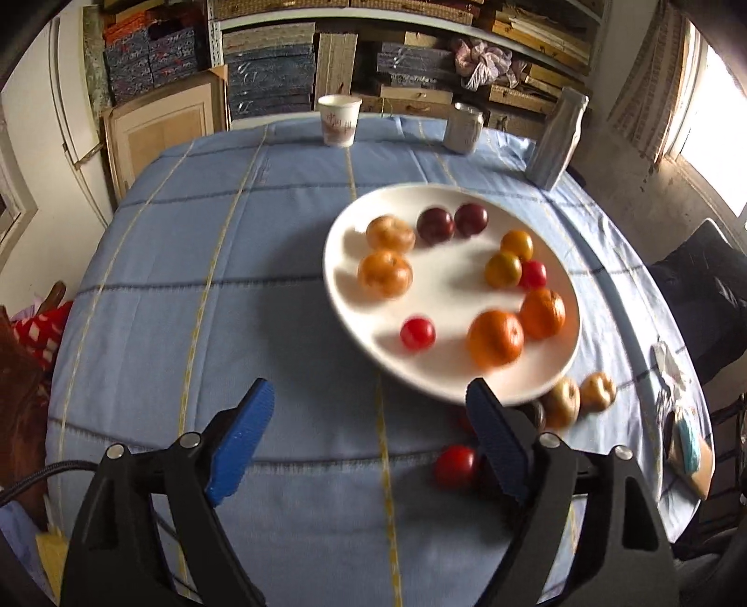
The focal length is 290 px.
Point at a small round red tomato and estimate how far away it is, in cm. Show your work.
Pixel: (419, 331)
Endpoints: (400, 336), (434, 331)
Size in the image = √((434 − 400)² + (336 − 331)²) = 34 px
True size ≈ 2.6 cm
Depth = focal length × true size / size in the image = 290 × 2.6 / 34 = 22.2 cm
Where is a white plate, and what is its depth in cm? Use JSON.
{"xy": [449, 292], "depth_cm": 26.1}
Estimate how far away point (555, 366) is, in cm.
20.3
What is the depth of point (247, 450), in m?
0.081
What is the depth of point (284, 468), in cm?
17.2
